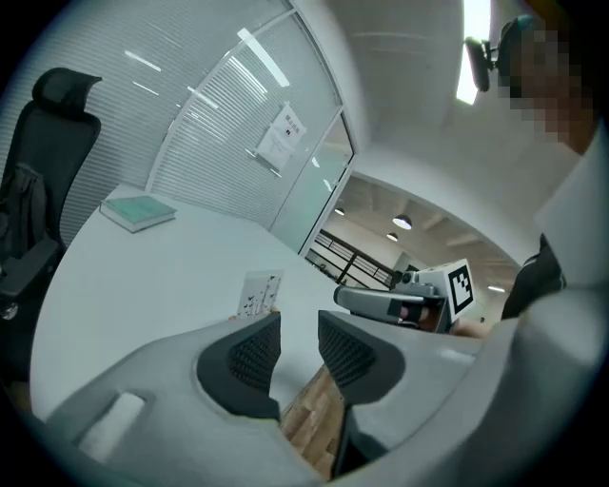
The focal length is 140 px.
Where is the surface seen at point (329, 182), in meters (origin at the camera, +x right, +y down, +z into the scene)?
(0.421, -0.877, 2.040)

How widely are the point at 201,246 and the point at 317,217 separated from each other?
6.441 feet

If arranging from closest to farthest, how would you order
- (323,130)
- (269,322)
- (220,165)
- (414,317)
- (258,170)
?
(269,322) → (414,317) → (220,165) → (258,170) → (323,130)

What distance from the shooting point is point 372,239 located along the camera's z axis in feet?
15.22

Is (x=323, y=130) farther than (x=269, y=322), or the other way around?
(x=323, y=130)

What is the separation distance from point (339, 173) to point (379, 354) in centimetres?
242.6

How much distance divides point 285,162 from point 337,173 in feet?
3.90

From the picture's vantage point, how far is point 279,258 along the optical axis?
0.75 m

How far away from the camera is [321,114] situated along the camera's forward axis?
3.791 feet

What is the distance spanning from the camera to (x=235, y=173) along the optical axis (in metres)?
0.91

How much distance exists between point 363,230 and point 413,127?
3.45 m

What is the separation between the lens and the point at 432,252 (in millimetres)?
3843

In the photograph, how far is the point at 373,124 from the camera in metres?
1.96

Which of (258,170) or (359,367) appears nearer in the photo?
(359,367)

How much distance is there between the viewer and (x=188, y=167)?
0.65 meters

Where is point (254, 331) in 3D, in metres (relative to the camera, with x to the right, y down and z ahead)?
(-0.029, 0.056, 0.077)

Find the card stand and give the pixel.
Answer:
(260,293)

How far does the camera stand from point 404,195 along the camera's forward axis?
1.97 meters
